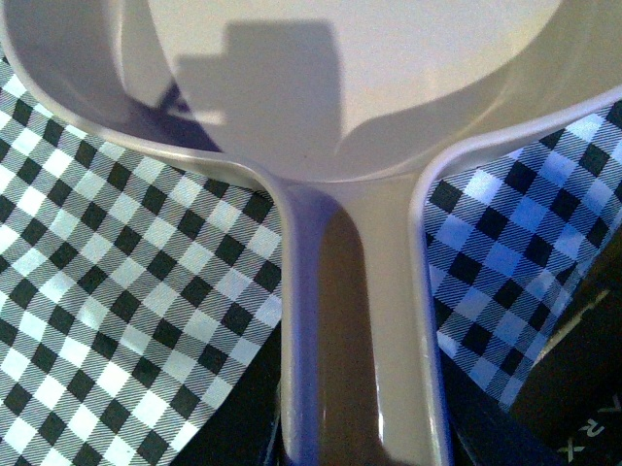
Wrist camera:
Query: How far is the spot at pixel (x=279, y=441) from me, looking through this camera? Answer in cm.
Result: approximately 6.9 cm
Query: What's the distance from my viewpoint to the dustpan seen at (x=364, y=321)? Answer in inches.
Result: approximately 3.2 in
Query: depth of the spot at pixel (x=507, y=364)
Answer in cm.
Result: approximately 15.1 cm
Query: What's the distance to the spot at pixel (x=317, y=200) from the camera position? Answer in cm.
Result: approximately 9.8 cm
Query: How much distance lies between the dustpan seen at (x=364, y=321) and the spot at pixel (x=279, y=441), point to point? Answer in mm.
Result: approximately 28 mm
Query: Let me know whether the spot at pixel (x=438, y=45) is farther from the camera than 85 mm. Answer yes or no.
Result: yes
